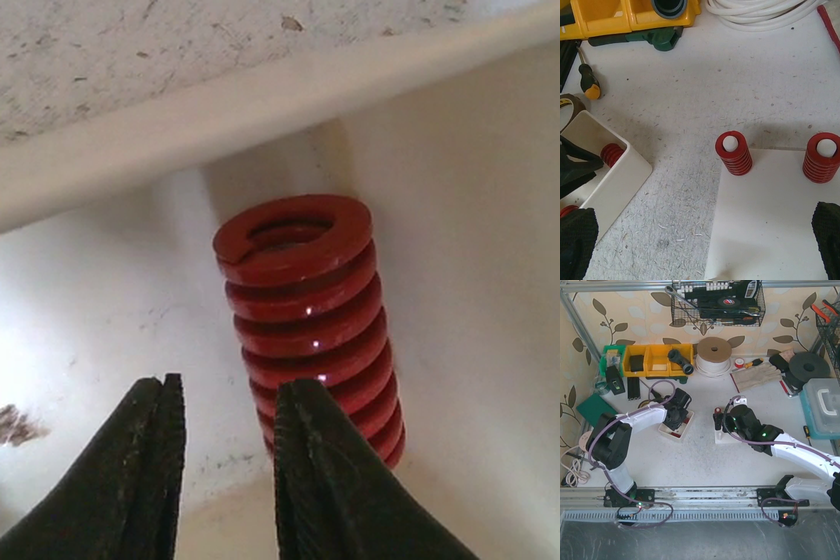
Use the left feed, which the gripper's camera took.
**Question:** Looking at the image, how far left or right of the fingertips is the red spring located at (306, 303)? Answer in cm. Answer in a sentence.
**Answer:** The left/right displacement of the red spring located at (306, 303) relative to the tool tip is 1.2 centimetres right.

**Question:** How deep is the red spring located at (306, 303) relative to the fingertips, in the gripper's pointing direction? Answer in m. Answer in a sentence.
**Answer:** The along-axis distance from the fingertips to the red spring located at (306, 303) works out to 0.012 metres.

